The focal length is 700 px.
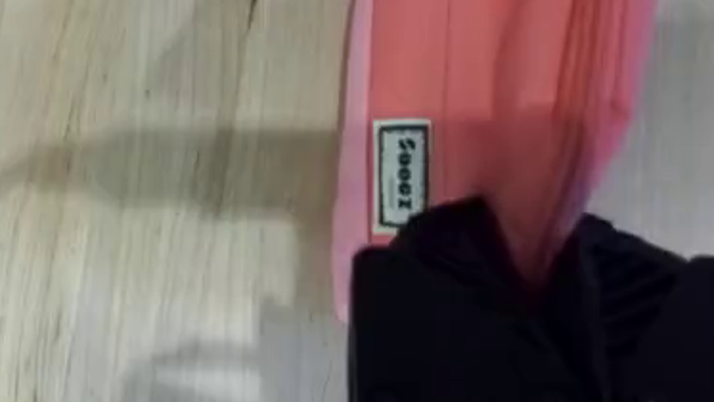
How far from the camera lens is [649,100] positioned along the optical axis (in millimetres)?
278

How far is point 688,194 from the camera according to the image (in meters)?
0.277

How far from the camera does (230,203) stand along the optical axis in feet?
0.852

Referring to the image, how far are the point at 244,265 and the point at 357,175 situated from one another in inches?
2.33

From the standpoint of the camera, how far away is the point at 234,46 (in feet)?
0.860

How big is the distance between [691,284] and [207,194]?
0.166 meters

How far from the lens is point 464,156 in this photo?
0.712 ft

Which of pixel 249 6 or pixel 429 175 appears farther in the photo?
pixel 249 6

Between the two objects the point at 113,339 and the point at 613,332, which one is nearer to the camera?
the point at 613,332

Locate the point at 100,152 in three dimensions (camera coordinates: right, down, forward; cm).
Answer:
(-9.5, -1.8, 25.6)

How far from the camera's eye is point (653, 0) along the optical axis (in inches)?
8.28

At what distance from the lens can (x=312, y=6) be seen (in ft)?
0.872

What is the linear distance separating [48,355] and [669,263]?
8.14 inches

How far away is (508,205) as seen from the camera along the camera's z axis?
186 mm

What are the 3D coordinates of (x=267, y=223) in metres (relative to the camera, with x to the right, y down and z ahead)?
(-0.034, 0.008, 0.261)

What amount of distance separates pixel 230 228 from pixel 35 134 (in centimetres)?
8.0

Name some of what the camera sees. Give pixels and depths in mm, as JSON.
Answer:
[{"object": "bag", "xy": [498, 64], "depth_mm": 208}]

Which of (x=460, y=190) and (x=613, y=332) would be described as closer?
(x=613, y=332)
